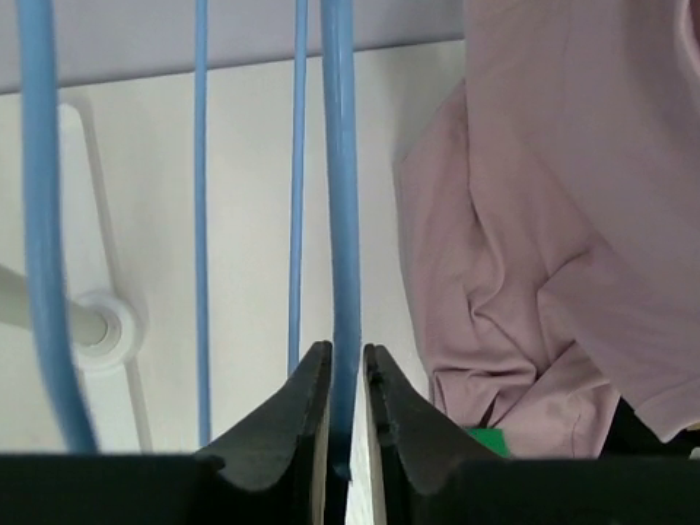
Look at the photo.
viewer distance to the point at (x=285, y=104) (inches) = 20
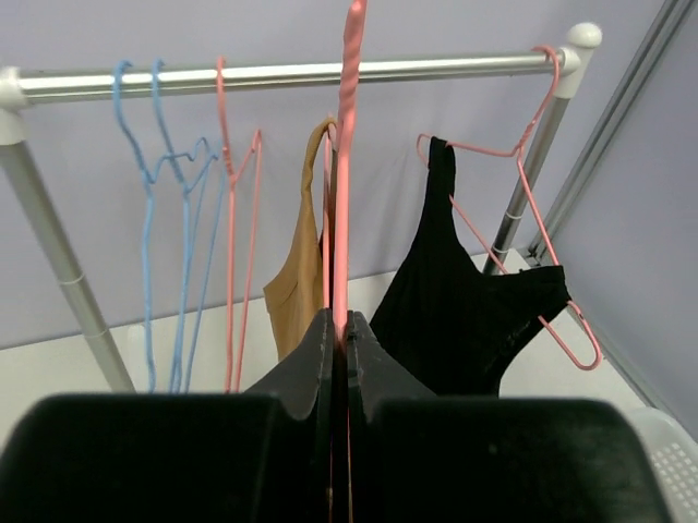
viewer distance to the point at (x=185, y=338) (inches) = 29
